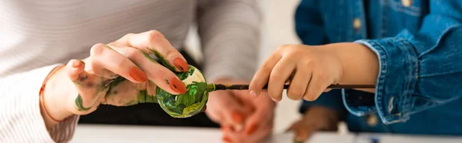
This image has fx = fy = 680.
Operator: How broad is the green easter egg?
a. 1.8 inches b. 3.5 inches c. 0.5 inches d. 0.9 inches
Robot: a.
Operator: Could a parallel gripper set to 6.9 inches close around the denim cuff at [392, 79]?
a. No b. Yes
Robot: b.
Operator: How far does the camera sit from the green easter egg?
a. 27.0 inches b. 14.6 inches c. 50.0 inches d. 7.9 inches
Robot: a.
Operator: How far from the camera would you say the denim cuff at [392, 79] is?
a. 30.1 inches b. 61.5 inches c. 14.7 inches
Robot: a.
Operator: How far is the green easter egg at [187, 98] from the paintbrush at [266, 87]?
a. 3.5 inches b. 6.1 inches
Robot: a.
